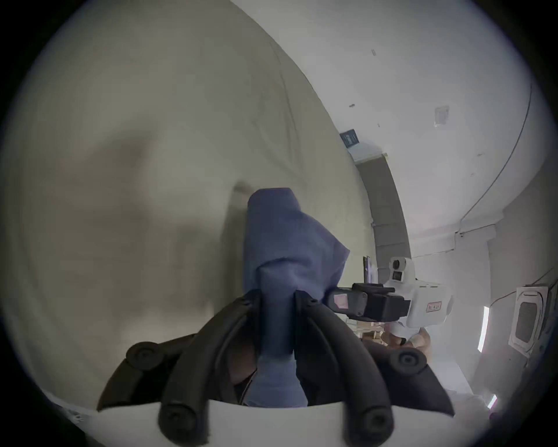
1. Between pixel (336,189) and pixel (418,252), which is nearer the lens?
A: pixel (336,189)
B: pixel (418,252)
A
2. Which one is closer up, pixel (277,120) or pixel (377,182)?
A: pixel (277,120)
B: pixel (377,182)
A
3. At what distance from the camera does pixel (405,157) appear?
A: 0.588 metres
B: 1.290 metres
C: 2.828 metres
B
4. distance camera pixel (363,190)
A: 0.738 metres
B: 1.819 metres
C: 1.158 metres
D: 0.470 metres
C
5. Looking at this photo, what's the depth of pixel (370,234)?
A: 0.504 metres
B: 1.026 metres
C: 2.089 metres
B
